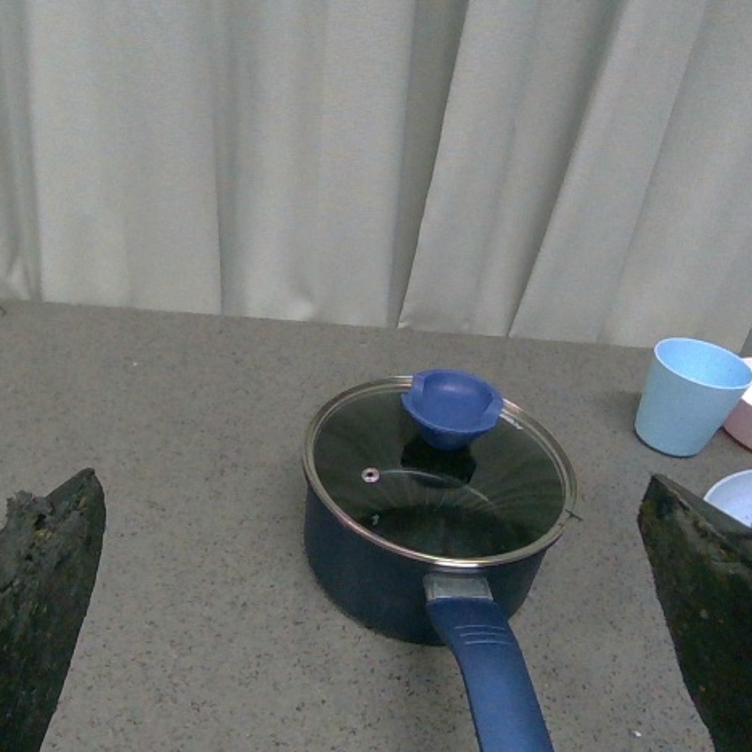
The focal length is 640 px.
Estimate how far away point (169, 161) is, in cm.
62.4
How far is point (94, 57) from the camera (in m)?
0.578
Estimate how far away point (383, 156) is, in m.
0.604
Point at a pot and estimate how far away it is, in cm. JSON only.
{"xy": [445, 566], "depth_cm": 33.3}
